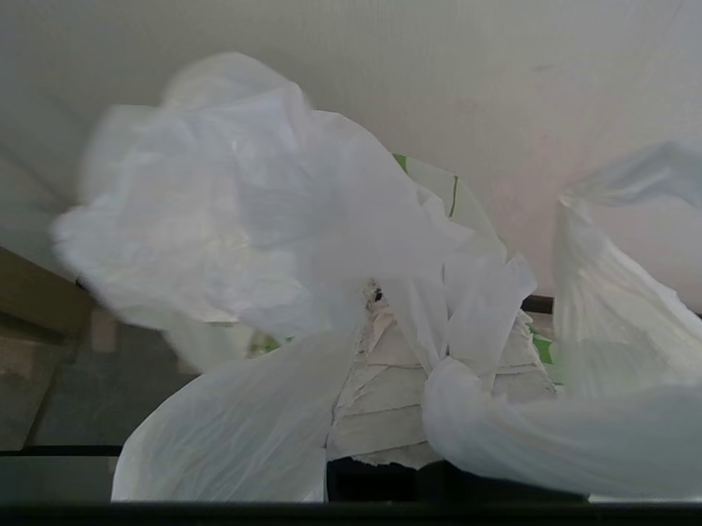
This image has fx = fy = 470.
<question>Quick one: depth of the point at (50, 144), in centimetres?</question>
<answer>Maybe 51.5 centimetres.</answer>
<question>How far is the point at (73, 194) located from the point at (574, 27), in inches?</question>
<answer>Around 23.8 inches.</answer>
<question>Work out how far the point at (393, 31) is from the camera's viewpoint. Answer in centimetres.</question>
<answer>The depth is 30.3 centimetres.</answer>
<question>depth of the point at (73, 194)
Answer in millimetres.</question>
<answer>About 628 millimetres.</answer>
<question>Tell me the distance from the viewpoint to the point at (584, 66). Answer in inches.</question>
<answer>It's 11.7 inches away.</answer>
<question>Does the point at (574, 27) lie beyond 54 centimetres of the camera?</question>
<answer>No.</answer>
